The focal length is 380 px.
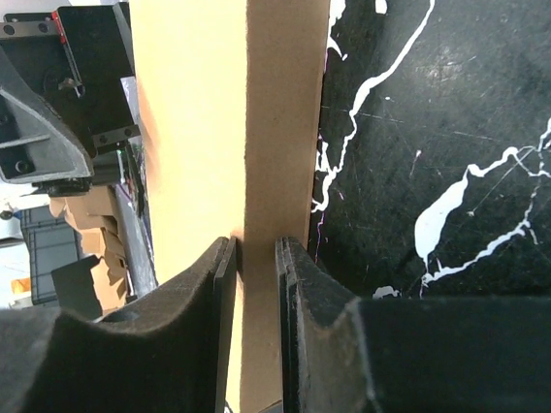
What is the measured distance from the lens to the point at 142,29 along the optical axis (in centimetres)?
19.4

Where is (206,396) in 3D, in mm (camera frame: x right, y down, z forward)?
(-15, 41, 84)

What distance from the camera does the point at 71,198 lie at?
907mm

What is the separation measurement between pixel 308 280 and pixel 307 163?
56 mm

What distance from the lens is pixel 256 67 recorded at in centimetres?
11.5

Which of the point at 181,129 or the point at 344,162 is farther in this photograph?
the point at 181,129

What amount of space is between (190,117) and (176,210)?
2.35 inches

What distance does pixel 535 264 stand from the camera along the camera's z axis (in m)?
0.078

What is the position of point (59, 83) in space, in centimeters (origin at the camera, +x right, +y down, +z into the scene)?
(-14.8, -8.4, 26.0)

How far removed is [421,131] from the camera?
9.9 centimetres

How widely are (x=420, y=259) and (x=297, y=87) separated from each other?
0.218 ft

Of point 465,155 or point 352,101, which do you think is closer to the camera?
point 465,155

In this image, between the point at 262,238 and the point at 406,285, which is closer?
the point at 406,285

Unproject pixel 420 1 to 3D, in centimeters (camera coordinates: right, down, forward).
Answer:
(3.6, -5.1, 9.2)

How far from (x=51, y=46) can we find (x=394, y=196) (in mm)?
253

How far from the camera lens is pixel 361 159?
0.399 feet

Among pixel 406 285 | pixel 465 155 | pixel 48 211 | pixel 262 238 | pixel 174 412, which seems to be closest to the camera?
pixel 174 412

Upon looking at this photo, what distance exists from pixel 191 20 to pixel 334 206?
8.8 cm

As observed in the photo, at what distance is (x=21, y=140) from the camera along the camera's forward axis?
224mm

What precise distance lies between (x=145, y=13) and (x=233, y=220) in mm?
119

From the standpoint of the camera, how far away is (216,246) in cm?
12.7

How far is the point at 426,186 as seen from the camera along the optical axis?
0.100 metres

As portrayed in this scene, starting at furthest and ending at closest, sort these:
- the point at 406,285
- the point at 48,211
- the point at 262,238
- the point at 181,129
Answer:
the point at 48,211 → the point at 181,129 → the point at 262,238 → the point at 406,285
